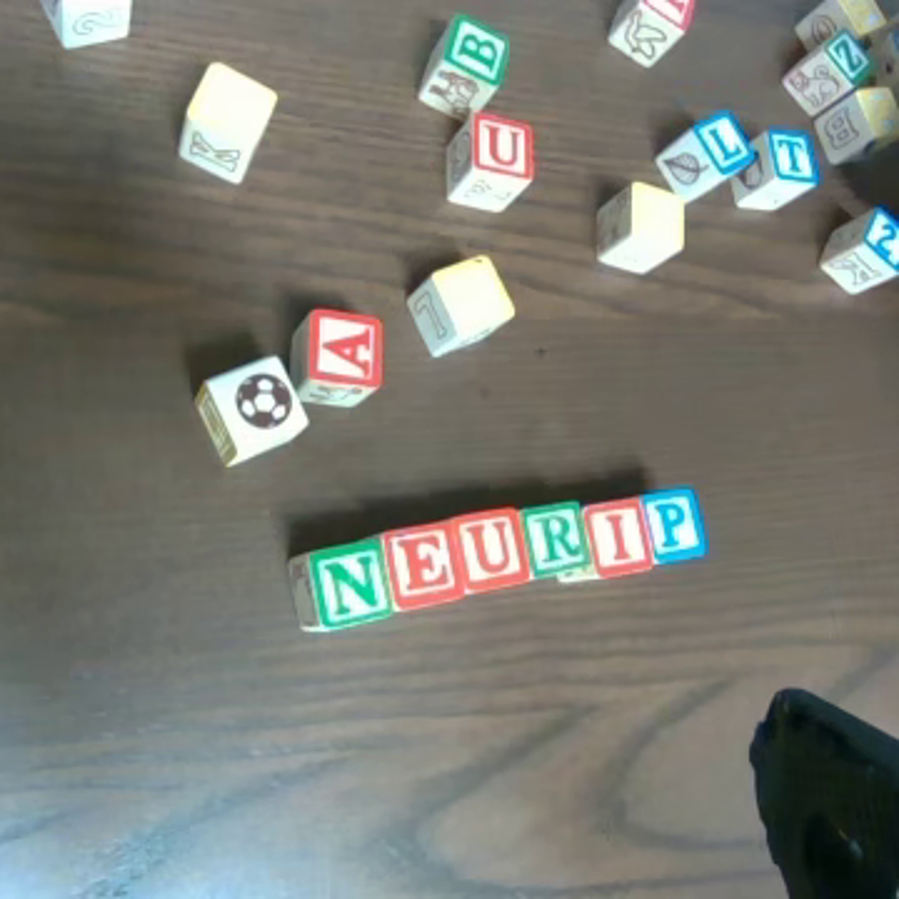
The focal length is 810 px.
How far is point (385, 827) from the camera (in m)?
0.32
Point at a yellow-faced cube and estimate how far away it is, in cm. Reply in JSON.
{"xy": [640, 216], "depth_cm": 38.4}
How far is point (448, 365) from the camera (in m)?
0.37
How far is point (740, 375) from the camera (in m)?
0.42
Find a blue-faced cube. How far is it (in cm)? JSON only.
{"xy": [780, 178], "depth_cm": 42.4}
